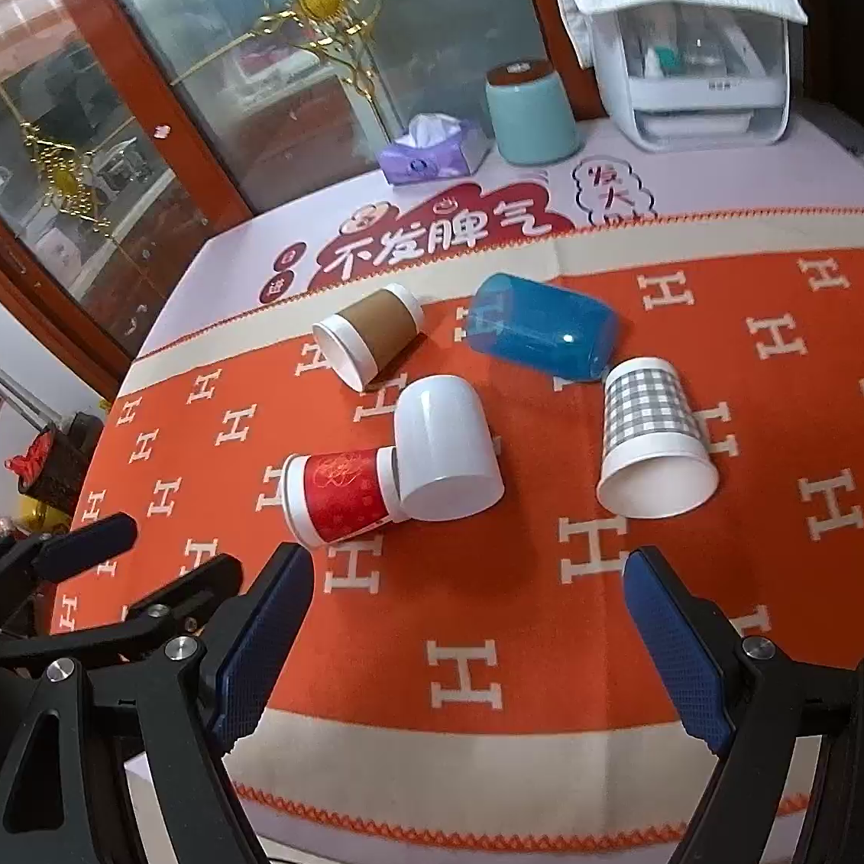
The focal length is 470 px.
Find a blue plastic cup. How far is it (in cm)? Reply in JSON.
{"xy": [540, 325], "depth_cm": 34.0}
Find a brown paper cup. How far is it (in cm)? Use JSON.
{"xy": [368, 336], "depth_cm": 38.8}
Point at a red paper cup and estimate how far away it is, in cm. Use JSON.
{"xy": [345, 494], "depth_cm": 30.6}
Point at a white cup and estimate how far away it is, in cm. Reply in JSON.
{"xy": [444, 447], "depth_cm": 30.2}
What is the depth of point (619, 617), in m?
0.27
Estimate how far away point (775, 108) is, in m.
0.43
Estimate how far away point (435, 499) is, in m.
0.31
